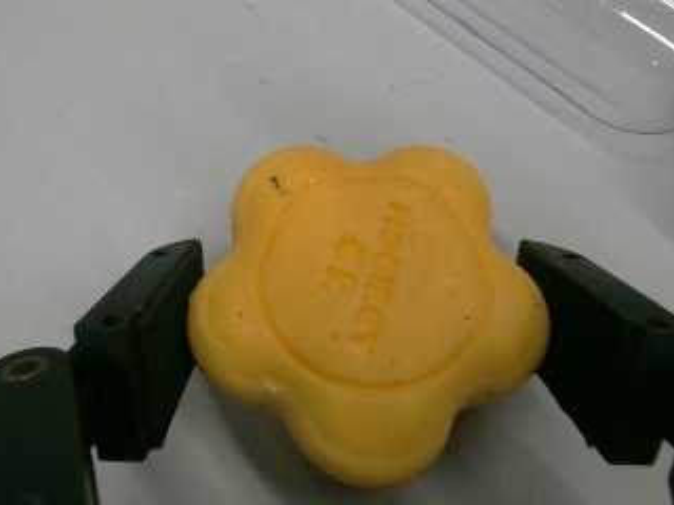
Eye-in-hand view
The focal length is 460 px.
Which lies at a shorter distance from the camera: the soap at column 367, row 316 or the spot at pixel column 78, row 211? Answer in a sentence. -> I'd say the soap at column 367, row 316.
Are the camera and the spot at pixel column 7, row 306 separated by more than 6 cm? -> yes
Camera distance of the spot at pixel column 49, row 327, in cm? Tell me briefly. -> Close to 10.6 cm.
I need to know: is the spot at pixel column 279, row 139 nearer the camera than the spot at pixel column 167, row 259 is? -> no
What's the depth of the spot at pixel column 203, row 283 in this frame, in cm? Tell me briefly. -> Somewhere near 7.4 cm.
